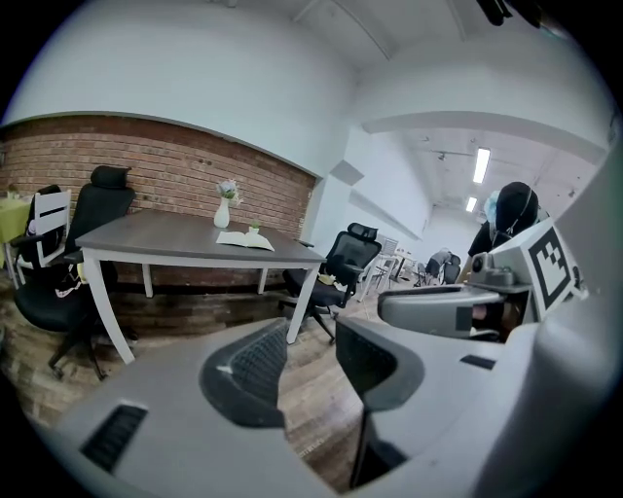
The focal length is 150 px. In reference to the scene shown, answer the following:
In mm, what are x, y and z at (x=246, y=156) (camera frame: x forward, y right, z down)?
(1118, -587, -829)

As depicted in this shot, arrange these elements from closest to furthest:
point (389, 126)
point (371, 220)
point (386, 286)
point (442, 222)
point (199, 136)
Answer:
point (199, 136)
point (389, 126)
point (371, 220)
point (386, 286)
point (442, 222)

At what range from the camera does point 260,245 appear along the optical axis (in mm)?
748

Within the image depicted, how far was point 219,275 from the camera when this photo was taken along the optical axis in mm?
1319

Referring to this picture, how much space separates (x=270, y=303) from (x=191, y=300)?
31.32 inches

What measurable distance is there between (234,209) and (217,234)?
1.868ft

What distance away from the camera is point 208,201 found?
3.497 ft

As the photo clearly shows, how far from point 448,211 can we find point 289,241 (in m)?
6.123

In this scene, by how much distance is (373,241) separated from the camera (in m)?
1.445

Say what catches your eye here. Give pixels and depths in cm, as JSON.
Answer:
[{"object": "book", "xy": [244, 239], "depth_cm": 77.3}]

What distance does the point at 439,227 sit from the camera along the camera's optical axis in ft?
14.427

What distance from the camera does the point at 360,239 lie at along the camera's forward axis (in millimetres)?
1547

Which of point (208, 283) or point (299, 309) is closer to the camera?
point (299, 309)

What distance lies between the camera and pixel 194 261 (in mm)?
484

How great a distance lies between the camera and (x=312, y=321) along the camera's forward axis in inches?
56.14

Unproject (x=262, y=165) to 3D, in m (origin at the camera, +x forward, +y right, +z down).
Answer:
(1.232, -0.472, -0.782)

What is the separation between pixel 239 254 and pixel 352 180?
5.150ft
